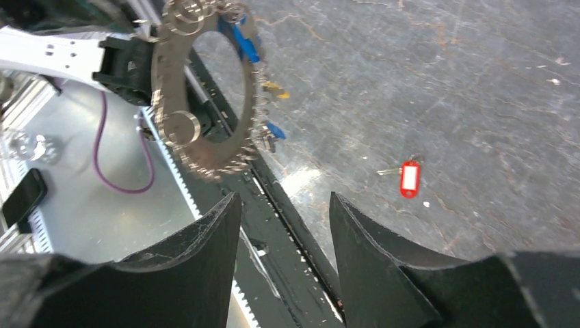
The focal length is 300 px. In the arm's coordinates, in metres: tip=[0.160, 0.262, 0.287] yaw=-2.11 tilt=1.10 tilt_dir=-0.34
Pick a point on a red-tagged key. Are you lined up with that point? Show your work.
Red-tagged key: pixel (409, 177)
Going straight down, the gripper lands at: (358, 209)
Gap right in the picture: about 0.066 m
Gap up in the picture: about 0.040 m
Picture right, in the arm's axes = (cos(yaw), sin(yaw)) = (cos(-2.11), sin(-2.11)) = (-0.513, -0.858)
Picture up, in the arm's axes = (-sin(yaw), cos(yaw)) = (0.858, -0.513)
Move = gap right * picture right + gap up * picture up = 0.066 * (-0.513, -0.858) + 0.040 * (0.858, -0.513) = (0.000, -0.077) m
Target = tip + move = (0.160, 0.262) + (0.000, -0.077) = (0.160, 0.185) m
Distance to move = sqrt(0.000^2 + (-0.077)^2) = 0.077 m
Lined up (within 0.02 m)? 0.077 >= 0.02, so no
